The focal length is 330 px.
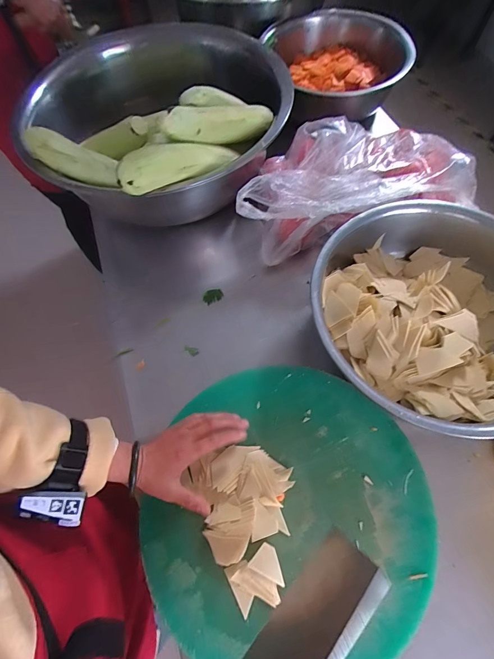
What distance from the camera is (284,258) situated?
2.128ft

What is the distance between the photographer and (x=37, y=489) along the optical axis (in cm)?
37.3

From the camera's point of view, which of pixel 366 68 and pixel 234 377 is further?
pixel 366 68

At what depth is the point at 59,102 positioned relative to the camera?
0.701 metres

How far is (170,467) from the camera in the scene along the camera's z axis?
43.5cm

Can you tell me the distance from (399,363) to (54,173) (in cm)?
66.4

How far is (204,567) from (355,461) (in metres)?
0.258

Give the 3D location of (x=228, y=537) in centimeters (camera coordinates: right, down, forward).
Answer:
(-2.4, 27.7, 43.6)

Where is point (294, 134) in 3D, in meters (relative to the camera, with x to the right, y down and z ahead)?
(0.098, -0.403, 0.680)

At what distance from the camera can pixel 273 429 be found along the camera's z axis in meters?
0.512

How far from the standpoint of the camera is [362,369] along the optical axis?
0.527 m

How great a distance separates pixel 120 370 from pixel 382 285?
49.4cm

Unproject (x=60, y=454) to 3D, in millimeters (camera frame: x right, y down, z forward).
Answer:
(-219, 148, 386)

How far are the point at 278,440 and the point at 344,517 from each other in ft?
0.448

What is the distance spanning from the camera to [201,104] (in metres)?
0.560

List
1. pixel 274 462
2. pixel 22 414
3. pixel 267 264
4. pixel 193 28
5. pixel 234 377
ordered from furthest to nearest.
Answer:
1. pixel 193 28
2. pixel 267 264
3. pixel 234 377
4. pixel 274 462
5. pixel 22 414

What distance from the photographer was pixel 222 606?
0.429 meters

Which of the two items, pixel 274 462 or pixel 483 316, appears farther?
pixel 483 316

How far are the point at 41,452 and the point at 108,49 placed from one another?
942mm

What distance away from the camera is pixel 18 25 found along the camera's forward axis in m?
0.811

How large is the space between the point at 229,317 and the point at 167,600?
1.426 feet

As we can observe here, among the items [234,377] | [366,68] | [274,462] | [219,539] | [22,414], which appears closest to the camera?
[22,414]

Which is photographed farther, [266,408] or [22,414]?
[266,408]
